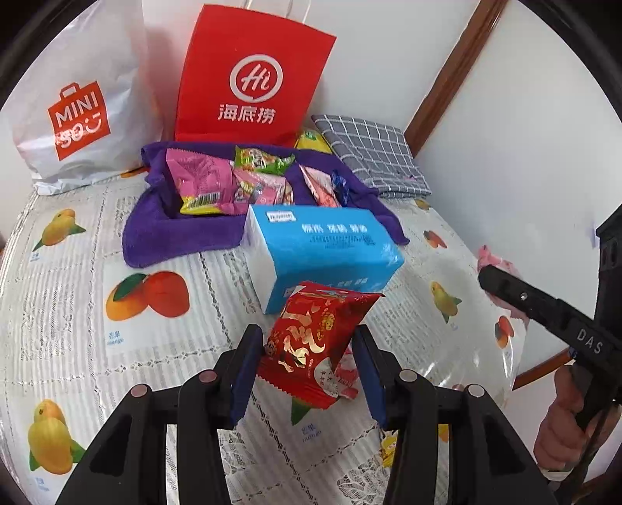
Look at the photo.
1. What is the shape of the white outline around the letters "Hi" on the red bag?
A circle
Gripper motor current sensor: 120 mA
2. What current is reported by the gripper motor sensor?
The gripper motor sensor reports a current of 120 mA.
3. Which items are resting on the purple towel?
Several snack packets and a blue box
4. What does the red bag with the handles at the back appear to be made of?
It appears to be made of paper.
5. At what distance from the camera does the sky-blue tissue pack near 322,248 appear?
approximately 207 mm
